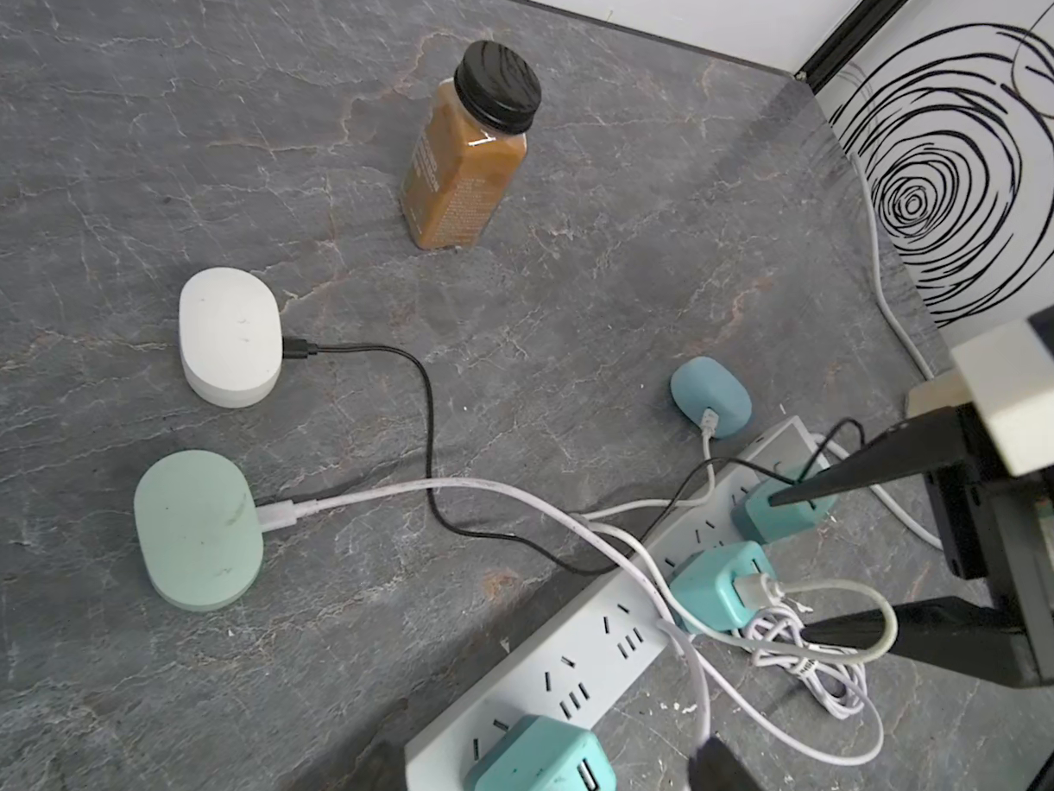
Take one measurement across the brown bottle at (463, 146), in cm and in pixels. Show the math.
Actual size ≈ 5.2 cm
Endpoints: (424, 132), (518, 167)
Size in pixels = √((518 − 424)² + (167 − 132)²) = 100 px
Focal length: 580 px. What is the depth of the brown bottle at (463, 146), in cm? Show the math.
Depth = focal length × actual size / size in pixels = 580 × 5.2 / 100 = 30.2 cm
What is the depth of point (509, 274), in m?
0.384
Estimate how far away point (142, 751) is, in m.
0.213
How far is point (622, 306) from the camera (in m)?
0.426
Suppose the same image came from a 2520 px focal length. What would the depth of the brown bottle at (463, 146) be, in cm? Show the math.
Depth = focal length × actual size / size in pixels = 2520 × 5.2 / 100 = 131.0 cm
